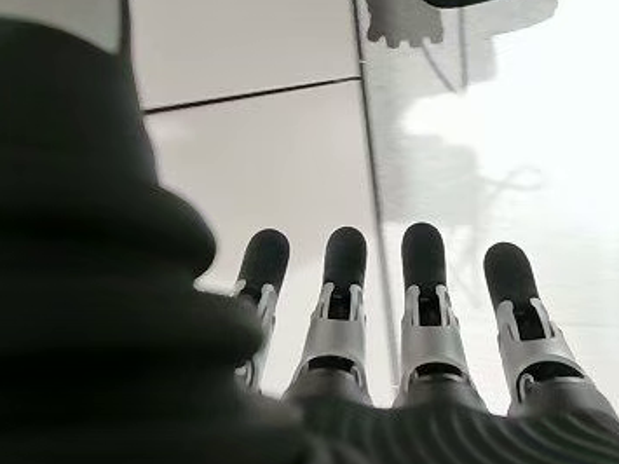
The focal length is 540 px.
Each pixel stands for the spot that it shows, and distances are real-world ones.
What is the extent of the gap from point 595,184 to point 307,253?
0.347 m

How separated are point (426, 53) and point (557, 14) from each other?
5.63 inches

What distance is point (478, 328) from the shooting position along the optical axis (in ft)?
2.222

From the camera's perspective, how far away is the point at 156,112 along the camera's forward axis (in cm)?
27.2

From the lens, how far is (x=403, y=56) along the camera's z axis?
1.966 feet

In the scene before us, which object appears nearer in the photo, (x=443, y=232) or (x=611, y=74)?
(x=611, y=74)

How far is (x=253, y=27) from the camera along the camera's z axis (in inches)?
13.95

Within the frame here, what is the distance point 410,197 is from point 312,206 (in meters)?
0.237

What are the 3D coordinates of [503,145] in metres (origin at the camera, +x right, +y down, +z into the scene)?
(0.219, -0.096, 0.594)

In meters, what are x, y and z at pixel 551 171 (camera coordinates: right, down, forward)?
(0.269, -0.066, 0.585)

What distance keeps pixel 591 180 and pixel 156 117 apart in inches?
19.16

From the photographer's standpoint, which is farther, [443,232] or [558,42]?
[443,232]

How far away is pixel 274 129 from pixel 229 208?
0.261 ft

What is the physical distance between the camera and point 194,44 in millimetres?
297

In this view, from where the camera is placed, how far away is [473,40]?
56.8cm

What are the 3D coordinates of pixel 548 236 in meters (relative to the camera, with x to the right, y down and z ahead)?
(0.271, 0.005, 0.610)

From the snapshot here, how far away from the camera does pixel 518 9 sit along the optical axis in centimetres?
54.1

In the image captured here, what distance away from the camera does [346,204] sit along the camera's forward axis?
51.5 centimetres

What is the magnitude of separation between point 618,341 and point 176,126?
1.846 ft

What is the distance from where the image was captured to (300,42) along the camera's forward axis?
0.423 meters
